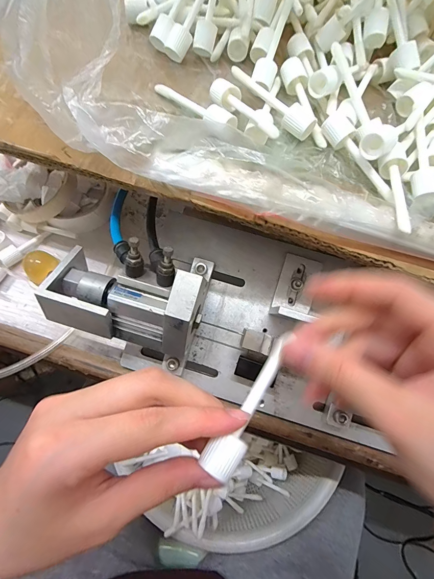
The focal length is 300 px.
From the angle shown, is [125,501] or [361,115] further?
[361,115]

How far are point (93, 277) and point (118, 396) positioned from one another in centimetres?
14.6

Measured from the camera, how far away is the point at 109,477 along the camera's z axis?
0.142m

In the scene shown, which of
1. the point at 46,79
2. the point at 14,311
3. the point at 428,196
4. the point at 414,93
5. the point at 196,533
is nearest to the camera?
the point at 46,79

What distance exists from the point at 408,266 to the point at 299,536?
389 millimetres

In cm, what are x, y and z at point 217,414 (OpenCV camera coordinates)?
(0.0, 5.9, 14.3)

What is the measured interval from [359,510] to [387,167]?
497 millimetres

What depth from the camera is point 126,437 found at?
0.126 meters

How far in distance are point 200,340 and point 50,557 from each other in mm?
183

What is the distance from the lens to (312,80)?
0.767 feet

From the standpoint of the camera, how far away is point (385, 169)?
0.221 meters

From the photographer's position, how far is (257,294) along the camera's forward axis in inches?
11.43

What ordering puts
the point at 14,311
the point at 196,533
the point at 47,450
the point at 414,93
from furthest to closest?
the point at 196,533, the point at 14,311, the point at 414,93, the point at 47,450

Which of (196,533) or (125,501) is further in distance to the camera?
(196,533)

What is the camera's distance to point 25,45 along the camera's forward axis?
6.83 inches

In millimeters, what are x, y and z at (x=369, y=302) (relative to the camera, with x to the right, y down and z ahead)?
(78, 6, 153)

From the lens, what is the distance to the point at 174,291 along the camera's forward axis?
0.226 meters

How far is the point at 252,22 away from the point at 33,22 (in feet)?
0.576

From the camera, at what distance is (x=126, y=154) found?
0.200 metres

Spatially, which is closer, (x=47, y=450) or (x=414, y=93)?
(x=47, y=450)

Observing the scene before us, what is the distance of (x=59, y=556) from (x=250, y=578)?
1.135 ft

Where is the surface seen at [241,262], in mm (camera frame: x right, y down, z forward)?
(24, -27, 295)

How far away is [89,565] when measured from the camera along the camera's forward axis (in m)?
0.342
